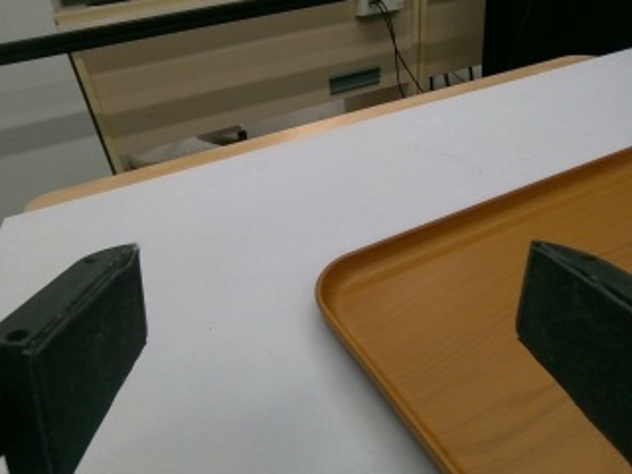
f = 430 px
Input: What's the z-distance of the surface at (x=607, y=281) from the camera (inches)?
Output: about 3.2 inches
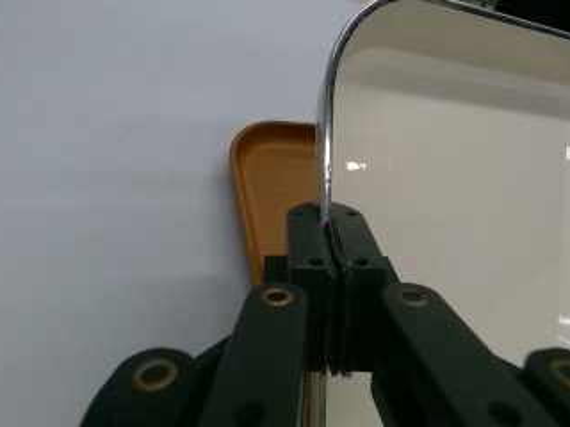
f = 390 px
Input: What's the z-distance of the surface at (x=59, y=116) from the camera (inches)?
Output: about 7.9 inches
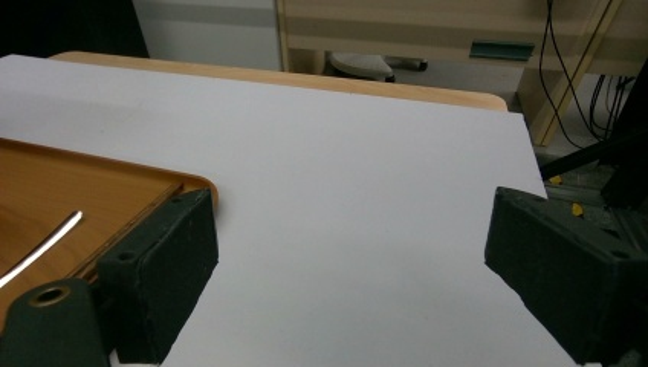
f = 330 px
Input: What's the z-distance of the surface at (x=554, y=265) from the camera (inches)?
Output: about 2.9 inches
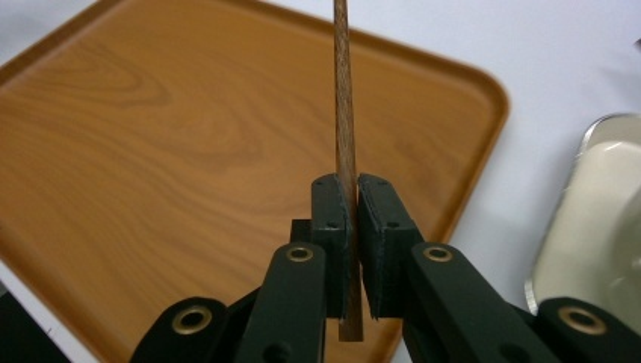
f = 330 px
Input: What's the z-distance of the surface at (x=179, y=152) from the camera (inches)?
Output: about 9.0 inches
